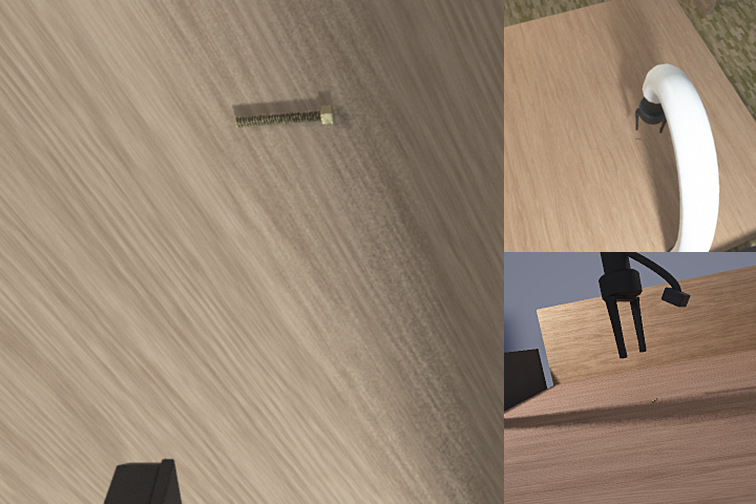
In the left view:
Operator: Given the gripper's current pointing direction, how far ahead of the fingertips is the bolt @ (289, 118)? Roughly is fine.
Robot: 11 centimetres
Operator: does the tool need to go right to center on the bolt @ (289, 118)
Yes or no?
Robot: no
